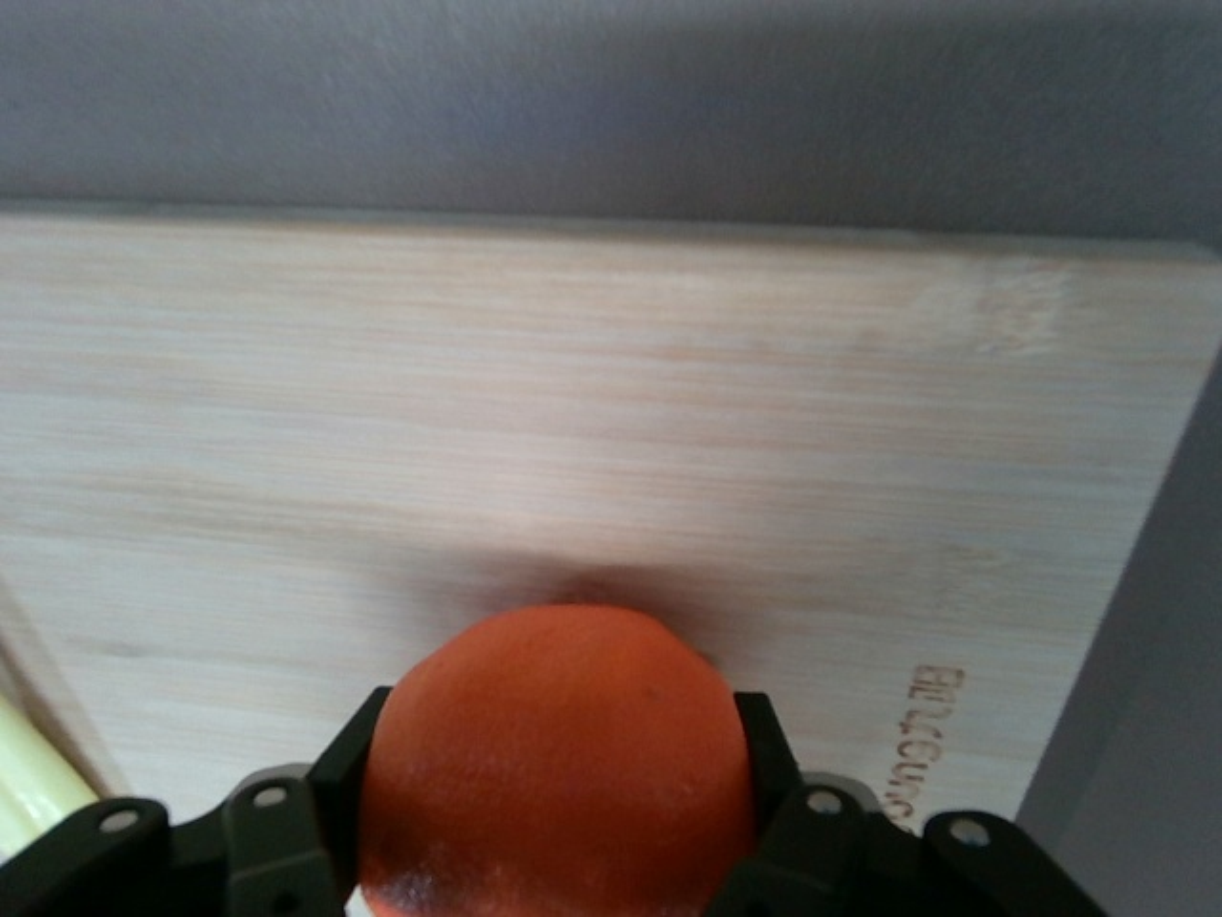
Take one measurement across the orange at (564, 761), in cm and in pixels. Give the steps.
True size ≈ 6.3 cm
Opposite edges: (369, 761), (747, 761)
Apparent size = 747 - 369 = 378 px
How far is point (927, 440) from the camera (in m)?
0.130
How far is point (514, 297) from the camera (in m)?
0.128
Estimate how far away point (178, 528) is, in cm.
16.5
